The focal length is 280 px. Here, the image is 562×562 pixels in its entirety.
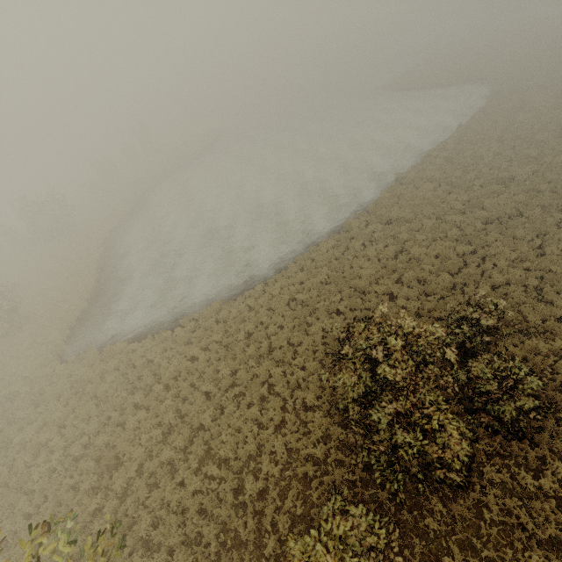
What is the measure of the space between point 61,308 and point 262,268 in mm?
16573

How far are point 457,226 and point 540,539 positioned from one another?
47.8 ft

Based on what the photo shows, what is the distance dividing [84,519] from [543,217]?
25243 mm

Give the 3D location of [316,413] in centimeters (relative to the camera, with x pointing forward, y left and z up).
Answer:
(1055, -134, -496)

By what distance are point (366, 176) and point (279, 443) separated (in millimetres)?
23764

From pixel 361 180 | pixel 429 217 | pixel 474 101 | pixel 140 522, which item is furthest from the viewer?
pixel 474 101

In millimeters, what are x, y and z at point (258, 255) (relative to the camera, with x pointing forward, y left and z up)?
(21234, 1692, 1958)

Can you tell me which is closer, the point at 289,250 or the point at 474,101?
the point at 289,250

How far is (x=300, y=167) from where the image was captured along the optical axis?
33.2 metres

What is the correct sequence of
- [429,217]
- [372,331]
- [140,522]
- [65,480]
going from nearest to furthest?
[372,331]
[140,522]
[65,480]
[429,217]

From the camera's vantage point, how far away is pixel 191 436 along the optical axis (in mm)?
11773

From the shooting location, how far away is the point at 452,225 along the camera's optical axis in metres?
16.4

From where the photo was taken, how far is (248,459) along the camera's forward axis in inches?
414

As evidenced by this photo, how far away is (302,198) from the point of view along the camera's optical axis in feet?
87.4

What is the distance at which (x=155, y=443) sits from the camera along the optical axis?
11.9 meters

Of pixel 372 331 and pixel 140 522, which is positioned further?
pixel 140 522

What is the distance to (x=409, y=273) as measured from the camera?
14.6 metres

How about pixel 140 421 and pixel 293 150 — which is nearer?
pixel 140 421

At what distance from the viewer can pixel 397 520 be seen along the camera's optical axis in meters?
8.20

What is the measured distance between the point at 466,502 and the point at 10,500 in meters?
16.9

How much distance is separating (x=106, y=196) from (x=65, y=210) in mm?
12159
